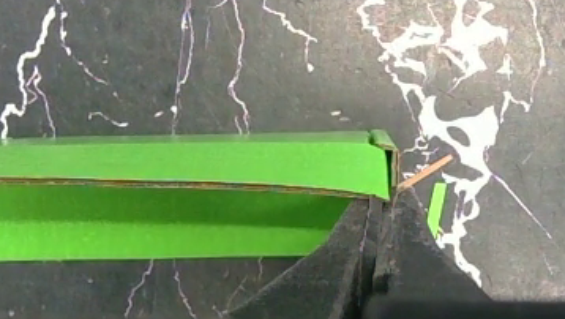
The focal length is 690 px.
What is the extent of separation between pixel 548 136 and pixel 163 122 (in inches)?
5.21

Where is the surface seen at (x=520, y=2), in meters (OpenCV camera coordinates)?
(0.082, -0.054, 0.224)

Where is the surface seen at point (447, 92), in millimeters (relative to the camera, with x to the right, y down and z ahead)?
(57, -23, 230)

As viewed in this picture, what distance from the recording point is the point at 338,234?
0.12m

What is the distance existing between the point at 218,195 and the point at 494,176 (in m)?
0.11

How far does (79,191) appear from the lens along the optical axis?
0.529 ft

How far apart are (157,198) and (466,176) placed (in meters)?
0.12

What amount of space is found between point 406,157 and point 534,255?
0.06 m

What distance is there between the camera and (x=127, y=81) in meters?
0.24

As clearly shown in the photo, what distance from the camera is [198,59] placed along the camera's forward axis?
0.24 metres

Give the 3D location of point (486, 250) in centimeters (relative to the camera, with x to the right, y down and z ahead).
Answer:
(7.2, 3.2, 23.4)

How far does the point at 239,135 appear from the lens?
240 mm

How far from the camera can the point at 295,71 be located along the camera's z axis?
236 mm

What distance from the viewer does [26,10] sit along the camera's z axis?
24.5 centimetres

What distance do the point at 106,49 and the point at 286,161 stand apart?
0.12m

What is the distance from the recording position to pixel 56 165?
0.15m

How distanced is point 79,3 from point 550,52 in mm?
160

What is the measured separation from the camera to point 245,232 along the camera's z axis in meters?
0.16
